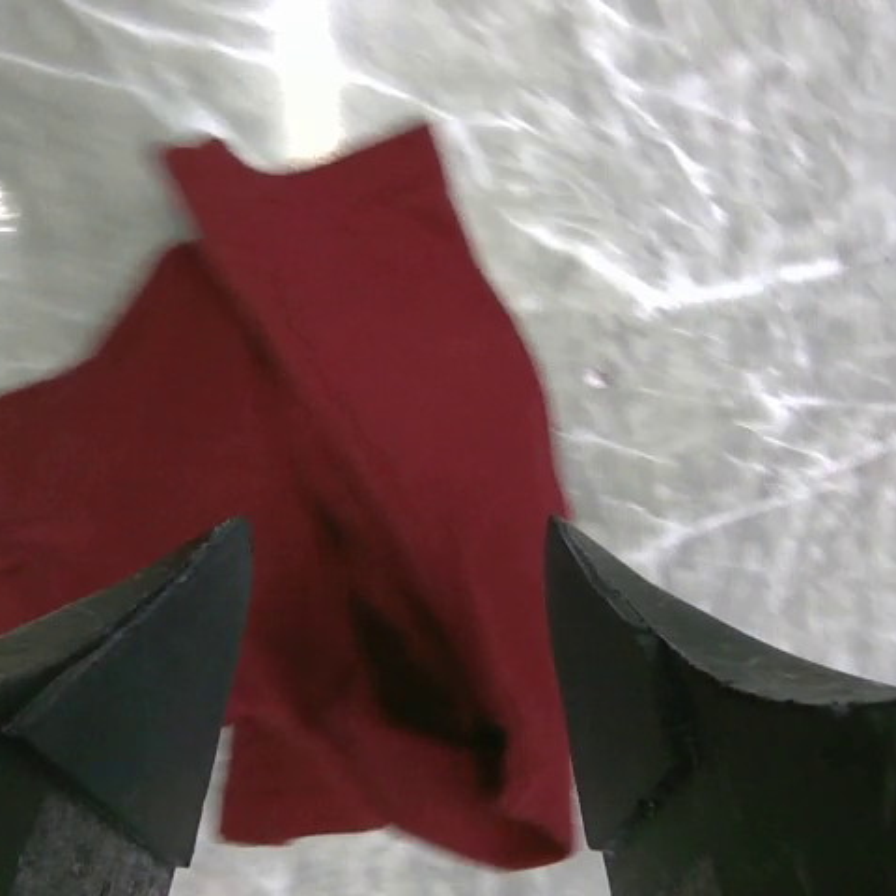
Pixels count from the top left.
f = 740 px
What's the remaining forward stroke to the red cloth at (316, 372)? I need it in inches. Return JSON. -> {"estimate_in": 2.6}
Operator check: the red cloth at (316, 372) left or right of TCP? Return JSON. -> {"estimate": "left"}
